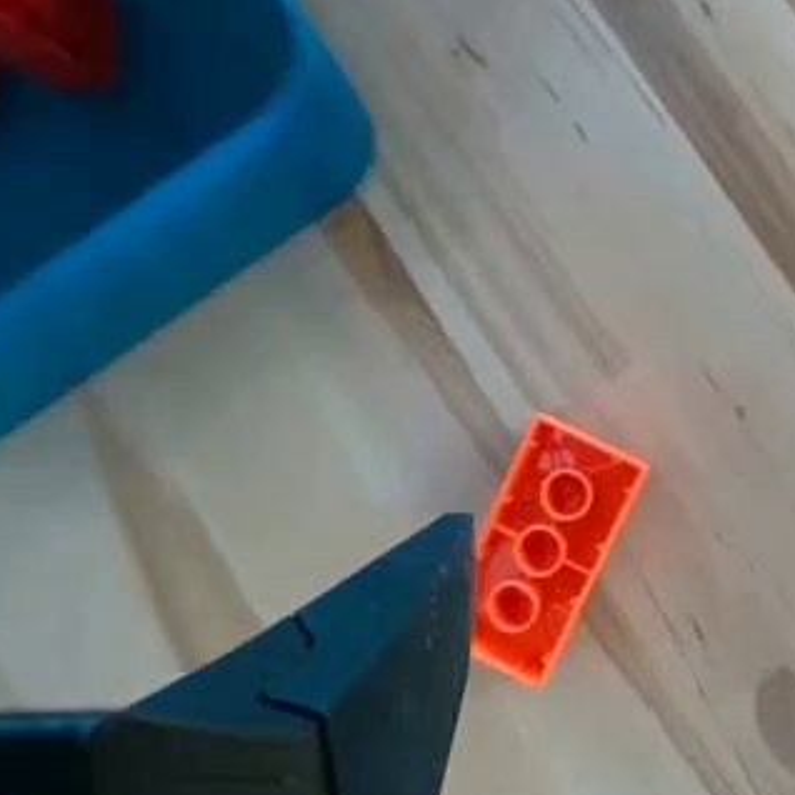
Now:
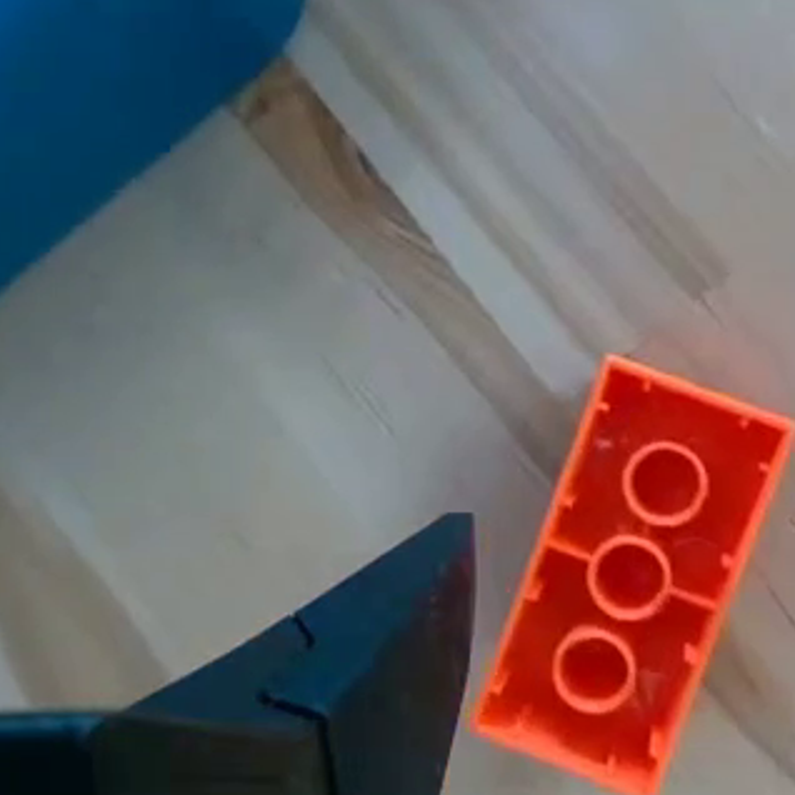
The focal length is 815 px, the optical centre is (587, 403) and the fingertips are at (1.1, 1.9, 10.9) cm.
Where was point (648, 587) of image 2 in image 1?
[550, 558]
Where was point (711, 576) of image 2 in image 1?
[589, 554]
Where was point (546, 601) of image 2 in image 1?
[488, 561]
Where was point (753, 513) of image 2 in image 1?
[618, 518]
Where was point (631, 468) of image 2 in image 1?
[547, 483]
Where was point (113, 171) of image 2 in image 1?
[238, 260]
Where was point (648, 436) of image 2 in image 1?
[559, 464]
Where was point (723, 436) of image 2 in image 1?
[604, 469]
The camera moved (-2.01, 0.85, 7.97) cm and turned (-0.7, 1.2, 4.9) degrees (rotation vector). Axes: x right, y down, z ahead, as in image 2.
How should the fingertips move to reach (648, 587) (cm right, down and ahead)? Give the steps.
Match in image 1: (550, 558)
Lens distortion: small
Corrected for the turn = (550, 558) rotated by (0.7, -1.2, -4.9) degrees = (546, 551)
Parallax in x = 546 - 648 = -102 px
Pixels from centre = 546 - 587 = -41 px
Depth = (focal length * move right - pixels from centre * move ahead) / parallax = (815 * (-2.01) - (-41) * 7.97) / (-102) = (-1638.15 - (-326.77)) / (-102) = -1311.38 / (-102) = 12.9 cm
Right of the camera = (x - centre x) * depth / focal length = (648 - 587) * 12.9 / 815 = 1.0 cm
Down from the camera = (y - centre y) * depth / focal length = (587 - 403) * 12.9 / 815 = 2.9 cm
Offset = (right, down, depth) - fingertips = (1.0, 2.9, 12.9) - (1.1, 1.9, 10.9) = (-0.1, 1.0, 2.0) cm
Would closing now pinch that exact spot? maybe
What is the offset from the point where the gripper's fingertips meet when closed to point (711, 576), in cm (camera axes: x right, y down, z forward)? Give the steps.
Match in image 1: (589, 554)
Lens distortion: small
Corrected for the turn = (589, 554) rotated by (0.7, -1.2, -4.9) degrees = (584, 544)
Parallax in x = 584 - 711 = -127 px
Pixels from centre = 584 - 587 = -3 px
Depth = (focal length * move right - pixels from centre * move ahead) / parallax = (815 * (-2.01) - (-3) * 7.97) / (-127) = (-1638.15 - (-23.91)) / (-127) = -1614.24 / (-127) = 12.7 cm
Right of the camera = (x - centre x) * depth / focal length = (711 - 587) * 12.7 / 815 = 1.9 cm
Down from the camera = (y - centre y) * depth / focal length = (576 - 403) * 12.7 / 815 = 2.7 cm
Offset = (right, down, depth) - fingertips = (1.9, 2.7, 12.7) - (1.1, 1.9, 10.9) = (0.8, 0.8, 1.8) cm
Would closing now pinch that exact spot? maybe
